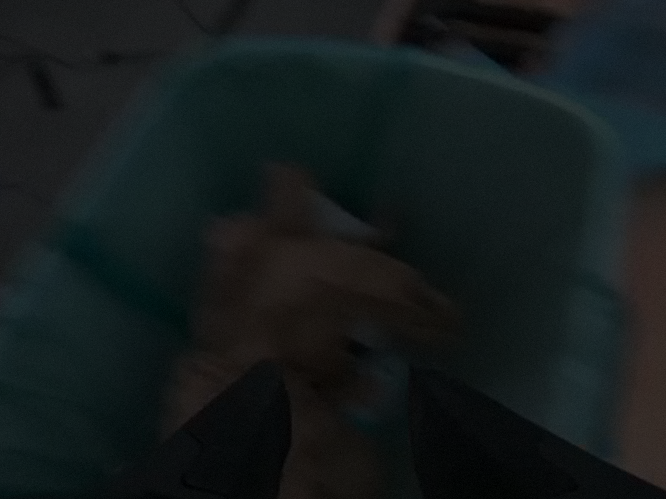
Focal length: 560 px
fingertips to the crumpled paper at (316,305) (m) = 0.139
